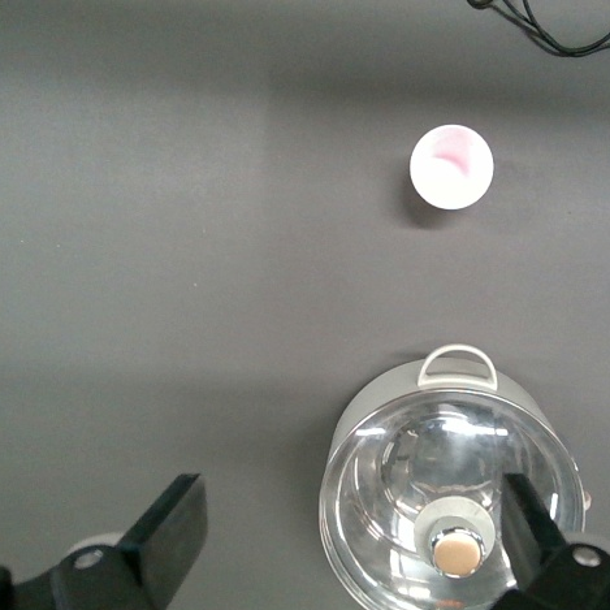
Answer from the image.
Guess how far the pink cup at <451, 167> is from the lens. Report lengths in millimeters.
It's roughly 529 mm from the lens.
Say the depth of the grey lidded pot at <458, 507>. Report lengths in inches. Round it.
The grey lidded pot at <458, 507> sits about 16 in away.
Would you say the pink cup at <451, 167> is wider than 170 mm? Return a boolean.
false
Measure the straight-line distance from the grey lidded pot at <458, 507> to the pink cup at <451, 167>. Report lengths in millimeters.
About 335 mm apart.
